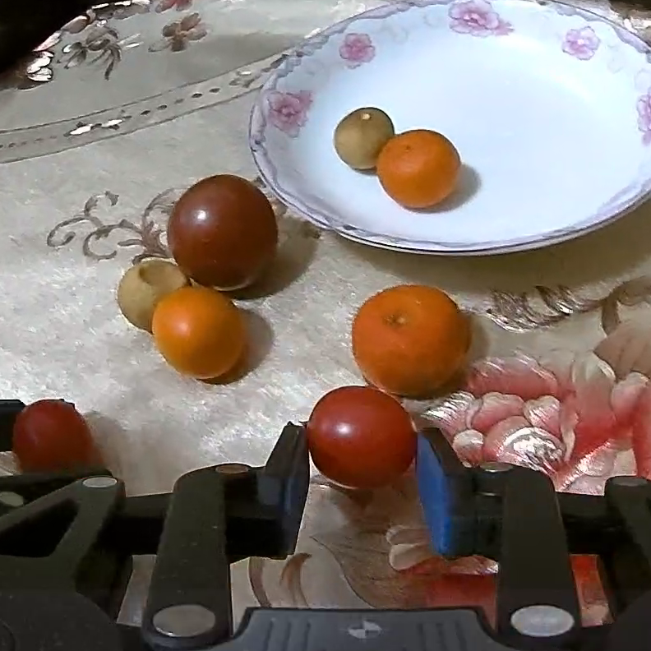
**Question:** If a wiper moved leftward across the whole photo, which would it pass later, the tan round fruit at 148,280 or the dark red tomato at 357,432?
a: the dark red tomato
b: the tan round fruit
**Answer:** b

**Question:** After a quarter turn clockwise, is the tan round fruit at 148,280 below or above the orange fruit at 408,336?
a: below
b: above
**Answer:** b

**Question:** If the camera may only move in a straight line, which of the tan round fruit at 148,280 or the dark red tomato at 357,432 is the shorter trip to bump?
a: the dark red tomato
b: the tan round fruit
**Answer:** a

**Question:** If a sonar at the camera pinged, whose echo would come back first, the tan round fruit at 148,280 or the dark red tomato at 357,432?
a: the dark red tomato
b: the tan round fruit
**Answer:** a

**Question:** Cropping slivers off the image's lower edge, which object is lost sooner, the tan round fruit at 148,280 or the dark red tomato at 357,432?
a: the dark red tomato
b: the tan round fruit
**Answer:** a

